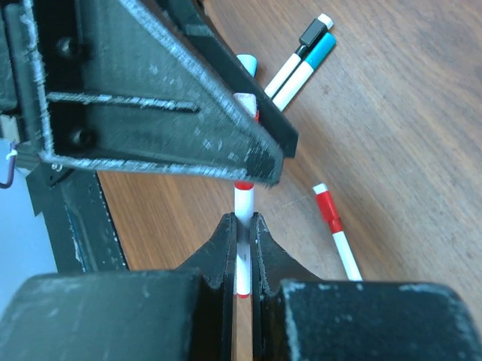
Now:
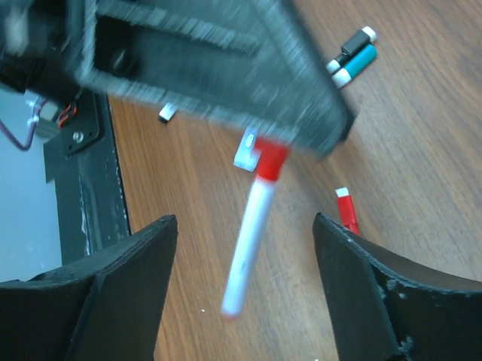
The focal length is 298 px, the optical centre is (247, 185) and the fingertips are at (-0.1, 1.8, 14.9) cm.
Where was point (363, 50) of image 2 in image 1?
[321, 40]
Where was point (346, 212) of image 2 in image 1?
[325, 208]
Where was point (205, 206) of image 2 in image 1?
[190, 219]
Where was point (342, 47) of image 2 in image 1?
[300, 39]
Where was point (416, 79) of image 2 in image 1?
[379, 62]
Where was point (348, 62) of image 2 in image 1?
[308, 53]
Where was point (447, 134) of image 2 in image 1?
[416, 115]
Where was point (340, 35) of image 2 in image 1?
[297, 26]
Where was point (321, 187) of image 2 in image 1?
[300, 185]
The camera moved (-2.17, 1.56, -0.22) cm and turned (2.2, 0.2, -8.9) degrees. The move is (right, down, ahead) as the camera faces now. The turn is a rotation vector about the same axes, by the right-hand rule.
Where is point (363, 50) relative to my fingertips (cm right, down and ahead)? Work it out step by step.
In image 1: (321, 40)
Lens distortion: small
Without the rotation = (321, 40) rotated by (-2.2, -0.2, 8.9) degrees = (339, 67)
Parallax in x = 339 - 363 = -24 px
Pixels from centre = 339 - 247 = 92 px
Depth = (focal length * move right - pixels from centre * move ahead) / parallax = (298 * (-2.17) - 92 * (-0.22)) / (-24) = (-646.66 - (-20.24)) / (-24) = -626.42 / (-24) = 26.1 cm
Right of the camera: about 10.3 cm
Down from the camera: about -12.0 cm
From the fingertips = (right, down, depth) - fingertips = (10.3, -12.0, 26.1) - (-0.1, 1.8, 14.9) = (10.4, -13.8, 11.2) cm
Would the fingertips close on that exact spot? no
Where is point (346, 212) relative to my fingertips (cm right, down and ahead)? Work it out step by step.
In image 1: (325, 208)
Lens distortion: small
Without the rotation = (325, 208) rotated by (-2.2, -0.2, 8.9) degrees = (319, 231)
Parallax in x = 319 - 346 = -27 px
Pixels from centre = 319 - 247 = 72 px
Depth = (focal length * move right - pixels from centre * move ahead) / parallax = (298 * (-2.17) - 72 * (-0.22)) / (-27) = (-646.66 - (-15.84)) / (-27) = -630.82 / (-27) = 23.4 cm
Right of the camera = (x - centre x) * depth / focal length = (346 - 247) * 23.4 / 298 = 7.8 cm
Down from the camera = (y - centre y) * depth / focal length = (212 - 185) * 23.4 / 298 = 2.1 cm
From the fingertips = (right, down, depth) - fingertips = (7.8, 2.1, 23.4) - (-0.1, 1.8, 14.9) = (7.9, 0.3, 8.5) cm
Would the fingertips close on that exact spot? no
